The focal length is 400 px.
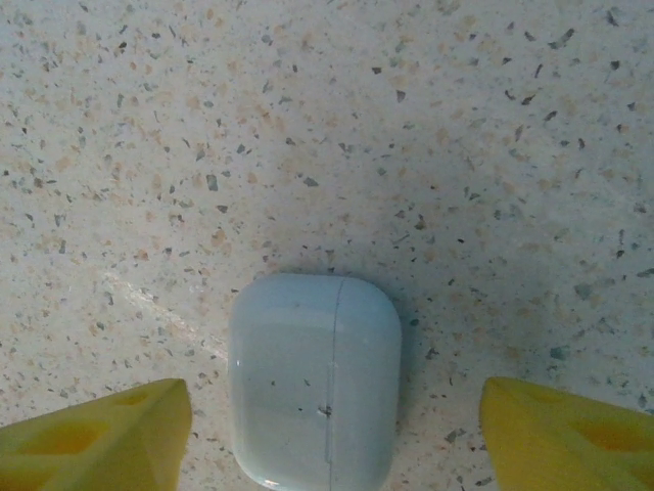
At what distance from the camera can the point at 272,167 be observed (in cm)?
10.8

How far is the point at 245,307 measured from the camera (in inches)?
3.98

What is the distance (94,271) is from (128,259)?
1.3 cm

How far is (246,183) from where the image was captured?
11.0 centimetres

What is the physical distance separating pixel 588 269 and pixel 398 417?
0.064 m

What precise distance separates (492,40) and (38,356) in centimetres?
16.7

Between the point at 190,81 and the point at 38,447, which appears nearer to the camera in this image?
the point at 38,447

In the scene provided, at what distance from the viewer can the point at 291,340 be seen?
9.6cm

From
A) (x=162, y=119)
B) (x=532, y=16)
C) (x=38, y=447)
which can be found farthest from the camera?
(x=162, y=119)

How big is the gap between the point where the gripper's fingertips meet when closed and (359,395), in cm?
0.7

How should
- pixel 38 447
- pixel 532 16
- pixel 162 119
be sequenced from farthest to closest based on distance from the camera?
1. pixel 162 119
2. pixel 532 16
3. pixel 38 447

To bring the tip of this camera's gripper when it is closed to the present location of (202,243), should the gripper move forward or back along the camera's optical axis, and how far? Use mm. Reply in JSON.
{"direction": "forward", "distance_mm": 23}

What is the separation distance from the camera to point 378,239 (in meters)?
0.105

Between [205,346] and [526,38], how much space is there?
118mm

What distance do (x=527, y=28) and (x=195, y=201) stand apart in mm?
94

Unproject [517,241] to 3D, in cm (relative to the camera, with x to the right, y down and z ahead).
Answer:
(4.7, -0.2, 9.9)

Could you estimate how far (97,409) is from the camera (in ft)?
0.242

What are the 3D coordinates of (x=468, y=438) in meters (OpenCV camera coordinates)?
(0.039, 0.053, 0.111)

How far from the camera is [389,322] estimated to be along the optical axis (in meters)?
0.097

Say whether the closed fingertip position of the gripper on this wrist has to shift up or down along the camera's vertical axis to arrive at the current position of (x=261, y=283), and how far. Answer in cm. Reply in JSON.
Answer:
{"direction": "up", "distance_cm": 2.6}

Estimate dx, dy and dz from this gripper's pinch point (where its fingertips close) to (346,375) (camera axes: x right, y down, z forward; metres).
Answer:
(0.003, -0.005, 0.002)

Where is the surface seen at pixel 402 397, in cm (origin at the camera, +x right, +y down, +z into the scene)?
(2.1, 4.2, 11.2)

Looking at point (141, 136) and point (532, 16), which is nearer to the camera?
point (532, 16)

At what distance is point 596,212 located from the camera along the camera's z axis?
9.4cm

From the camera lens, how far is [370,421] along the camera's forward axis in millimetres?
98

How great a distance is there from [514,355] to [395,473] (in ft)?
0.163

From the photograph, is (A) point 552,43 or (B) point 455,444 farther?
(B) point 455,444
